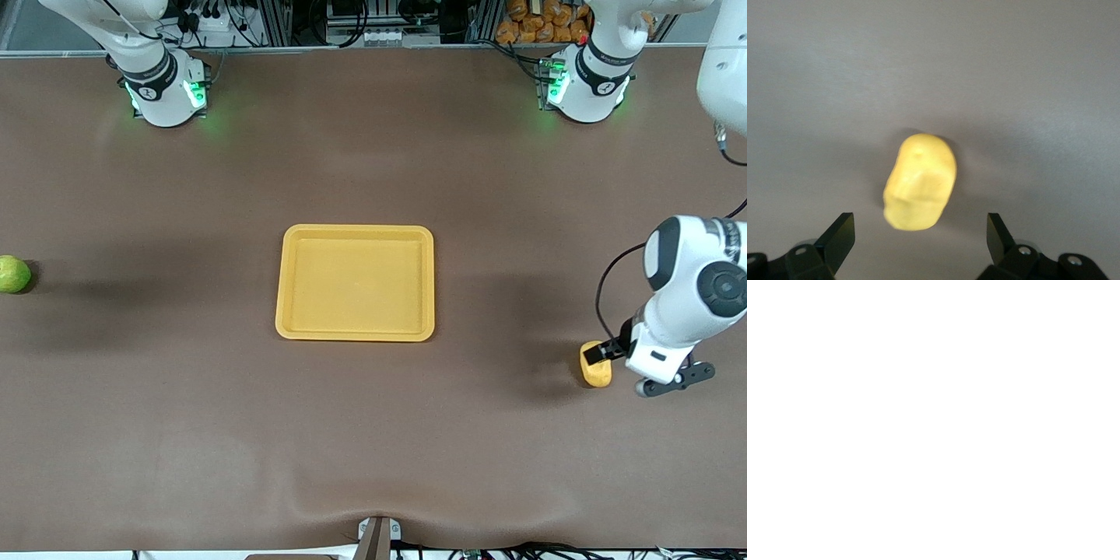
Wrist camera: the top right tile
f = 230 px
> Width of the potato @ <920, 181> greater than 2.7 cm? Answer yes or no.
Yes.
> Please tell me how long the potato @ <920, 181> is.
Along its longest axis, the potato @ <920, 181> measures 0.08 m.
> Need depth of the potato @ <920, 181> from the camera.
The estimated depth of the potato @ <920, 181> from the camera is 0.18 m.
